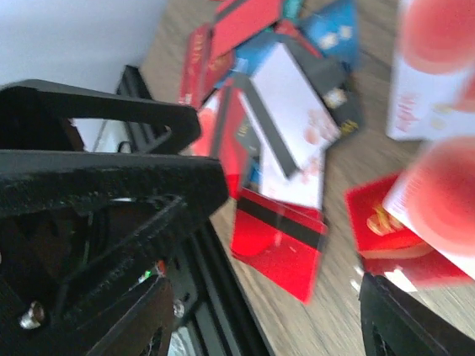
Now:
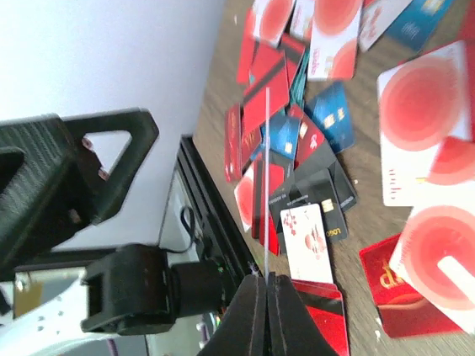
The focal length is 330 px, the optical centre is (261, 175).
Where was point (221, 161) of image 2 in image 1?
[176, 91]
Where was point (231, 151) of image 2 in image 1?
[190, 79]
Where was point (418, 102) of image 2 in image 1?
[457, 15]
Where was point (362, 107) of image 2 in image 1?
[376, 24]
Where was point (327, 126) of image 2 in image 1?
[325, 48]
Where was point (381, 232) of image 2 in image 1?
[379, 170]
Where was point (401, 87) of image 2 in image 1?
out of view
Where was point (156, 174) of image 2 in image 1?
hidden
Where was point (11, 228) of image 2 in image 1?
moved
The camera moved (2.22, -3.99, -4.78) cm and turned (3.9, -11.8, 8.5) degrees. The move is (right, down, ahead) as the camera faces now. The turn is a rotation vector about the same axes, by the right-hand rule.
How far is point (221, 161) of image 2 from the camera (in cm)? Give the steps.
In image 1: (176, 91)
Lens distortion: small
Without the rotation = (176, 91) rotated by (-3.9, 11.8, -8.5) degrees = (237, 125)
Parallax in y = 125 − 161 = -36 px
Pixels from centre = 125 − 175 = -50 px
Depth = (focal length × move down − pixels from centre × move ahead) / parallax = (330 × (-3.99) − (-50) × (-4.78)) / (-36) = (-1316.7 − 239) / (-36) = -1555.7 / (-36) = 43.2 cm
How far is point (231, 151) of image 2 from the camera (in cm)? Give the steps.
In image 1: (190, 79)
Lens distortion: small
Without the rotation = (190, 79) rotated by (-3.9, 11.8, -8.5) degrees = (248, 111)
Parallax in y = 111 − 151 = -40 px
Pixels from centre = 111 − 175 = -64 px
Depth = (focal length × move down − pixels from centre × move ahead) / parallax = (330 × (-3.99) − (-64) × (-4.78)) / (-40) = (-1316.7 − 305.92) / (-40) = -1622.62 / (-40) = 40.6 cm
